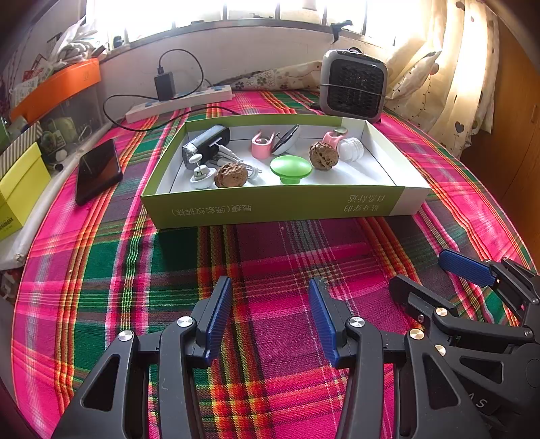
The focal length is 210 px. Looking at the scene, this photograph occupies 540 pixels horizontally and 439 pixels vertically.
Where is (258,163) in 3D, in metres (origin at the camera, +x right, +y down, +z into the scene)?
(-0.012, -0.070, 0.212)

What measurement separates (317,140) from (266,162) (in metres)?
0.088

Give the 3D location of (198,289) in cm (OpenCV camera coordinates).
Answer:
(-4.6, 3.9, 12.5)

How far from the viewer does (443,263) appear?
131 mm

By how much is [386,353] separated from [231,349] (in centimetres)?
8.1

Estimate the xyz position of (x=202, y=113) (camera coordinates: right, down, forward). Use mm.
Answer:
(-127, -219, 333)

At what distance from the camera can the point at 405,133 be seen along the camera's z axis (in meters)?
0.324

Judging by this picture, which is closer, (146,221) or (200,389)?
(200,389)

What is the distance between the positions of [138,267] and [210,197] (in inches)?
3.03

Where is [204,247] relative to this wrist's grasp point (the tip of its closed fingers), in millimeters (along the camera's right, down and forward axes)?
(-48, -22, 16)

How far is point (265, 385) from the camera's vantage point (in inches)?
3.49

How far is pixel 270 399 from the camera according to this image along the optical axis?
8.3 cm

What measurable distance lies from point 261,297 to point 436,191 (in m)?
0.249

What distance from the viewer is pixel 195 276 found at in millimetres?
131

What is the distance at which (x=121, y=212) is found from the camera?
169 millimetres

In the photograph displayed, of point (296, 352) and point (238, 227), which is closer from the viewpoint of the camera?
point (296, 352)

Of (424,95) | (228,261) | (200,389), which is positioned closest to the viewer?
(200,389)

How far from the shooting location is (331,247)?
0.485 ft

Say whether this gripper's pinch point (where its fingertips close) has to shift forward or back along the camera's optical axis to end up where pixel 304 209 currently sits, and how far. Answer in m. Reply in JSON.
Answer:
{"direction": "forward", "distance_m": 0.021}

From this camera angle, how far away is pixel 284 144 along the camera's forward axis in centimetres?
20.0

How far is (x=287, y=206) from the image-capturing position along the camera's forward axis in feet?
0.484

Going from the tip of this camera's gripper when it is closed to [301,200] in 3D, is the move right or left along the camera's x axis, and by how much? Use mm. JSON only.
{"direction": "right", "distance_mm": 22}

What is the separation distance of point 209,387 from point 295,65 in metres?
0.602

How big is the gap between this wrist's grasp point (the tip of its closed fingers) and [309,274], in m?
0.027

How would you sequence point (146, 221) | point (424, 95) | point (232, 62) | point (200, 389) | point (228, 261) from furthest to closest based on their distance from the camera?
point (424, 95), point (232, 62), point (146, 221), point (228, 261), point (200, 389)

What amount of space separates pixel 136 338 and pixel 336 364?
0.079 meters

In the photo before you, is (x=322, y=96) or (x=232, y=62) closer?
(x=322, y=96)
